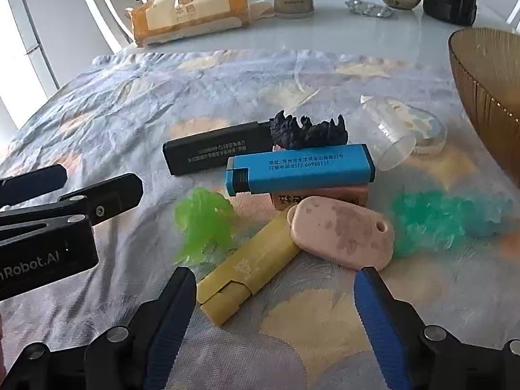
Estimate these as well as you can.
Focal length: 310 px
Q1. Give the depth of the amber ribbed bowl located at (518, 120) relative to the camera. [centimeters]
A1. It's roughly 11.1 cm from the lens.

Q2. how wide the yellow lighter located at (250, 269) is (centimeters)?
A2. Around 2.3 cm, I'd say.

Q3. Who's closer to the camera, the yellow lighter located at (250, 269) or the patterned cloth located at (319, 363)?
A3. The patterned cloth is closer to the camera.

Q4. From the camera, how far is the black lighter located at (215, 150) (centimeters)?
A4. The black lighter located at (215, 150) sits about 20.6 cm away.

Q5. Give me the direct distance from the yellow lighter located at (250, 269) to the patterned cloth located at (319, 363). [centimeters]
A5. Roughly 5.6 cm in a straight line.

